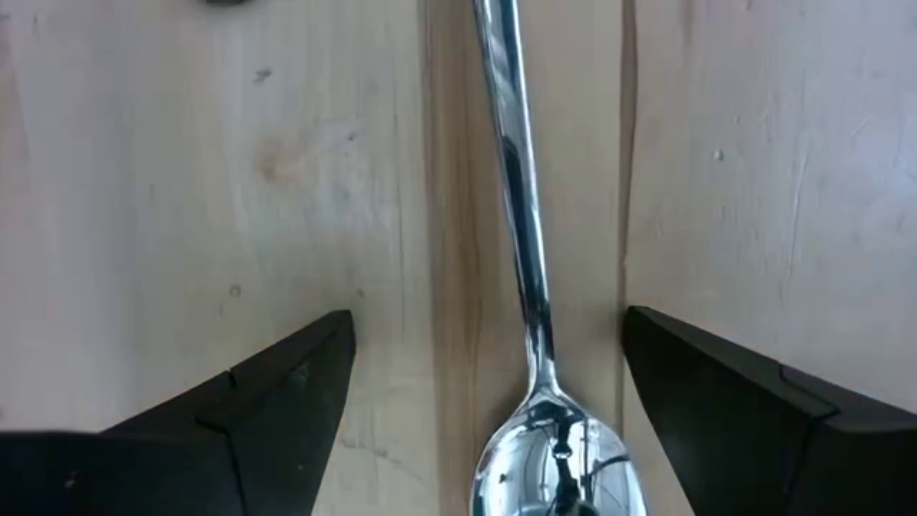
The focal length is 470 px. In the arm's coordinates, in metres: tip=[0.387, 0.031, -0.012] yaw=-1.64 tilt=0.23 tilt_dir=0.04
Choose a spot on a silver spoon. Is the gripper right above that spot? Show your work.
Silver spoon: pixel (533, 344)
Where the gripper would land: (501, 334)
Offset right in the picture ≈ 0.006 m
Offset up in the picture ≈ 0.000 m
Picture right, in the arm's axes = (cos(yaw), sin(yaw)) = (cos(-1.64), sin(-1.64)) = (-0.069, -0.998)
Picture up, in the arm's axes = (-sin(yaw), cos(yaw)) = (0.998, -0.069)
Move = offset right × picture right + offset up × picture up = 0.006 × (-0.069, -0.998) + 0.000 × (0.998, -0.069) = (0.000, -0.006) m
New position = tip + move = (0.387, 0.031) + (0.000, -0.006) = (0.387, 0.025) m
Length of the move = √(0.000² + (-0.006)²) = 0.006 m
Lined up (within 0.02 m)? 0.006 < 0.02, so yes
